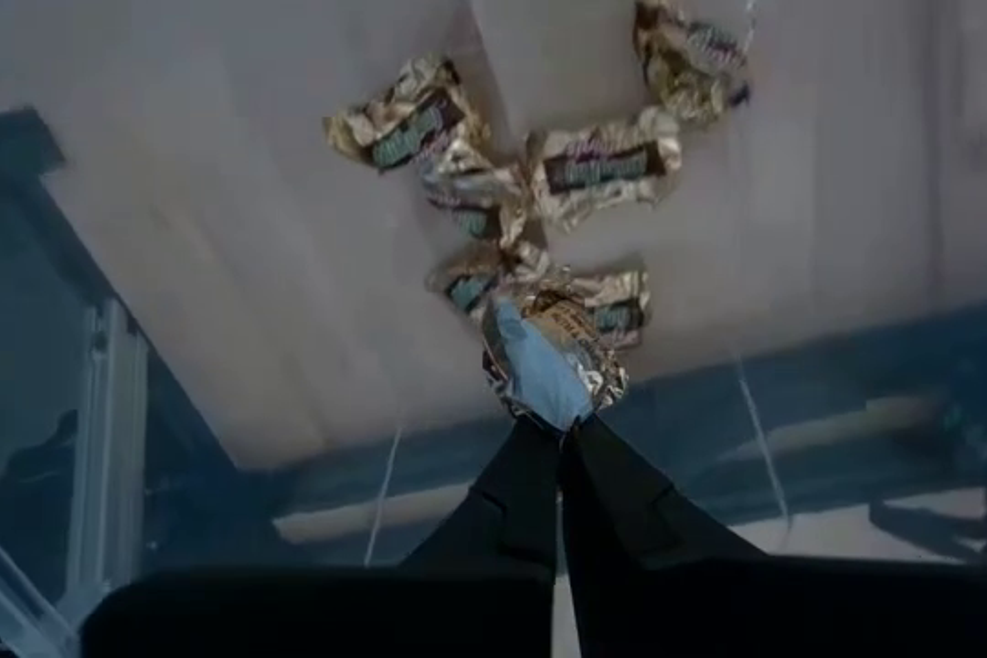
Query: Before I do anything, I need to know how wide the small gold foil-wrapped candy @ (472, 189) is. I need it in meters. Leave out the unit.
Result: 0.025
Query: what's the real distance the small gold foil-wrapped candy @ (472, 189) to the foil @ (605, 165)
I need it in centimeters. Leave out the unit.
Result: 4.7
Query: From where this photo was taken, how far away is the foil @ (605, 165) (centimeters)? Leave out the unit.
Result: 20.5
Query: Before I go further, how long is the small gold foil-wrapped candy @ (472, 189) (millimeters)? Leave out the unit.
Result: 40
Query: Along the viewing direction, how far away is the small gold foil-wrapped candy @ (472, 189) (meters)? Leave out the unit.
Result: 0.210
